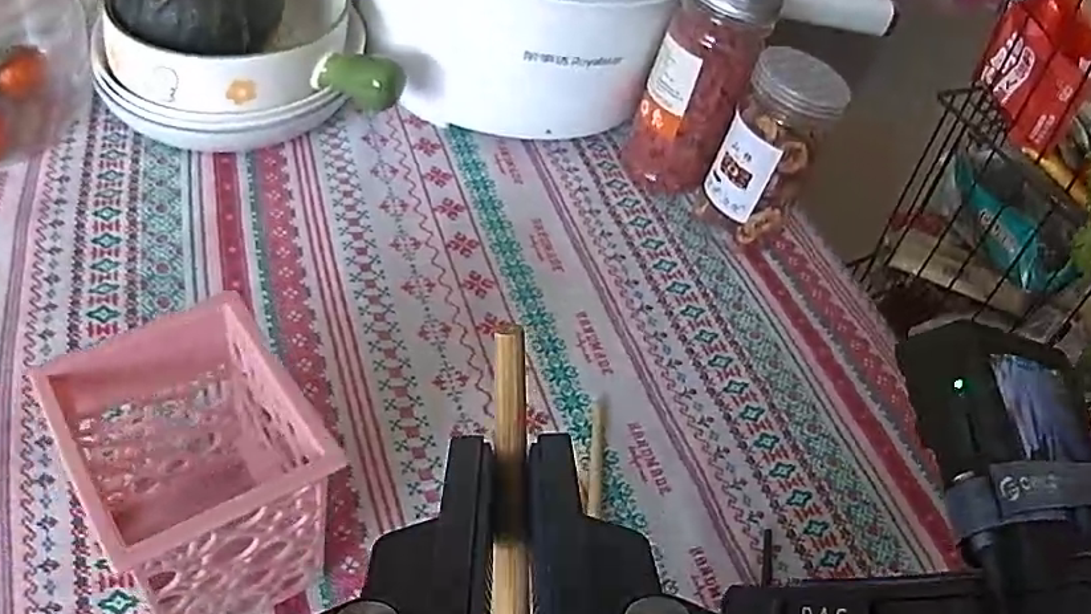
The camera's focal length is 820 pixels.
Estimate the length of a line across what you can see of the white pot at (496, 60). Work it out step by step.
Physical size: about 19.0 cm
Edge pixels: (359, 5), (644, 79)
Size in pixels = sqrt((644 - 359)^2 + (79 - 5)^2) = 294 px
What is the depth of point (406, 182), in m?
0.486
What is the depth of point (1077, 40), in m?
0.448
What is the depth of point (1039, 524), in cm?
19.1
